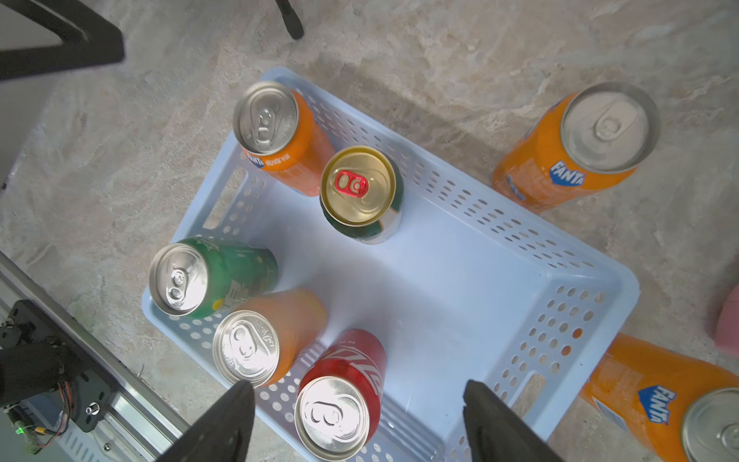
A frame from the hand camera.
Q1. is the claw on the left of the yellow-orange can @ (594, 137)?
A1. yes

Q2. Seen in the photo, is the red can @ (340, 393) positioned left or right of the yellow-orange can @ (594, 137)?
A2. left

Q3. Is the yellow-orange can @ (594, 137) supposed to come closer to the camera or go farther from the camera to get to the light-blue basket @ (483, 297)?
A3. farther

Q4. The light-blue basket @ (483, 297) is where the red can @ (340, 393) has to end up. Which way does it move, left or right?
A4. right

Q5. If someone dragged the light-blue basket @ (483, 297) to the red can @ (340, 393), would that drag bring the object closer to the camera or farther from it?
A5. closer

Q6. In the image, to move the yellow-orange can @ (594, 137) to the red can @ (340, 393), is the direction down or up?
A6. down

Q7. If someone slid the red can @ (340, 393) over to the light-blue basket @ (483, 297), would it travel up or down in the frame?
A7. up

